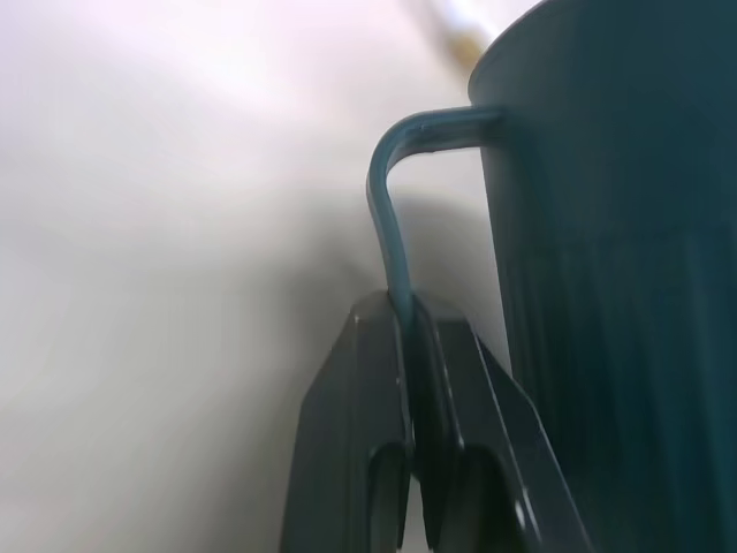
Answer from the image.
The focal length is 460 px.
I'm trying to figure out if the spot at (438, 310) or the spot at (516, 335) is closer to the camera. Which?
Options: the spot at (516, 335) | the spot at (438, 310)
the spot at (438, 310)
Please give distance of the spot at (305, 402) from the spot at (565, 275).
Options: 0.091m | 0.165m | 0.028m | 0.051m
0.051m
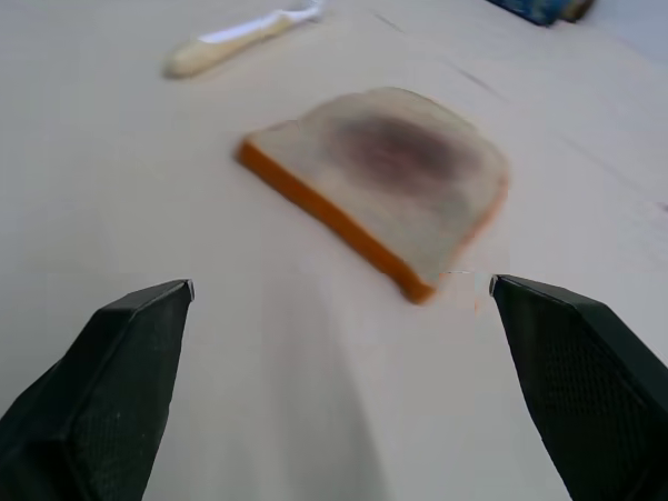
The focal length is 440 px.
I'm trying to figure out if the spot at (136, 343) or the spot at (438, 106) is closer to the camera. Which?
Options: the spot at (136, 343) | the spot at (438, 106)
the spot at (136, 343)
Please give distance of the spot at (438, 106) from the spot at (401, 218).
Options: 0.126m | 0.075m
0.126m
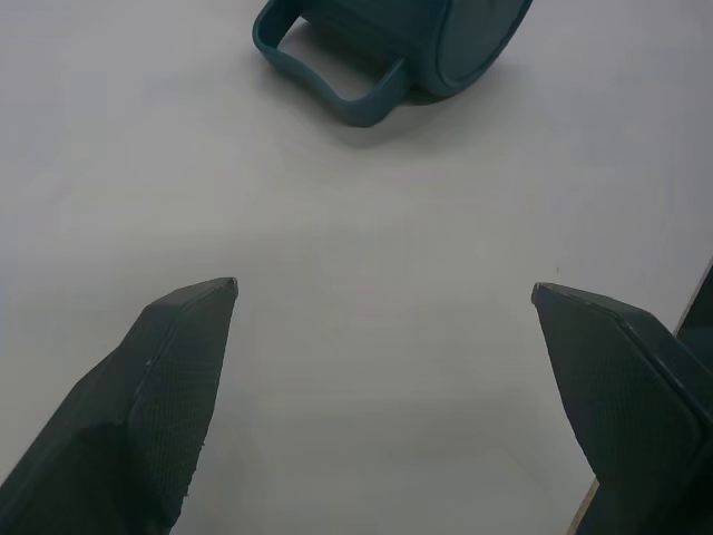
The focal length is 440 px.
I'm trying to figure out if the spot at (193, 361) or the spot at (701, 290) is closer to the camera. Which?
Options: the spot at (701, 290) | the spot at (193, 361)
the spot at (193, 361)
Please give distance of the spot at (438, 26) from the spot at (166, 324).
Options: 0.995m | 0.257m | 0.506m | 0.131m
0.131m
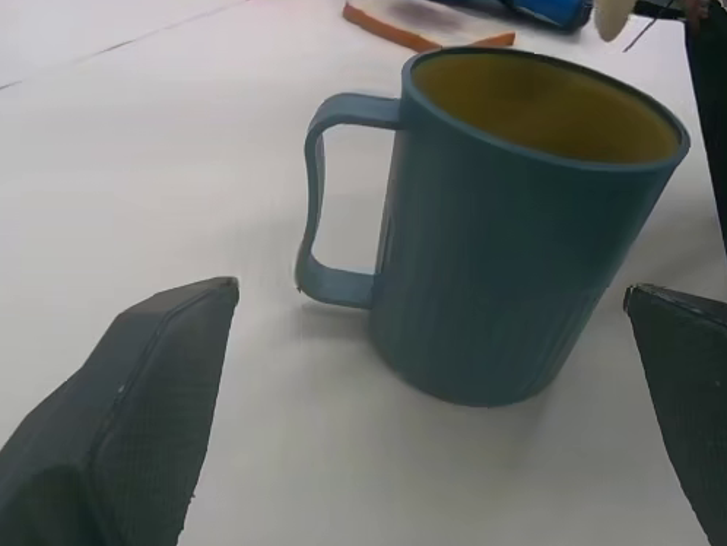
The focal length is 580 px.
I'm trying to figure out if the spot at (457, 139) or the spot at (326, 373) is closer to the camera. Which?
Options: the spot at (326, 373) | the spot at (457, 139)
the spot at (457, 139)
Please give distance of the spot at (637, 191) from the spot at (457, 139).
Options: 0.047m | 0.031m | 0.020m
0.047m
